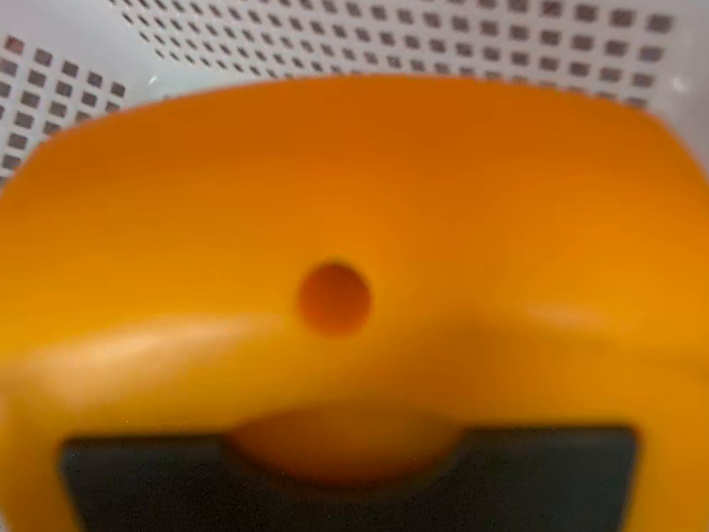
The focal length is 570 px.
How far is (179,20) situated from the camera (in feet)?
0.834

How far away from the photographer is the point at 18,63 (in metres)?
0.268

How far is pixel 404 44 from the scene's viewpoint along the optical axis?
20.3 centimetres

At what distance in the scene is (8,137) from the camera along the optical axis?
10.97 inches

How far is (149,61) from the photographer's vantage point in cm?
30.2

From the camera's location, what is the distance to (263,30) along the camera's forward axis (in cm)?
23.1

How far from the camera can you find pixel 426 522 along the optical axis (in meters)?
0.052

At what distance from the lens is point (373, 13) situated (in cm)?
20.5

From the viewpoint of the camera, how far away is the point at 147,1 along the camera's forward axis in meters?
0.252
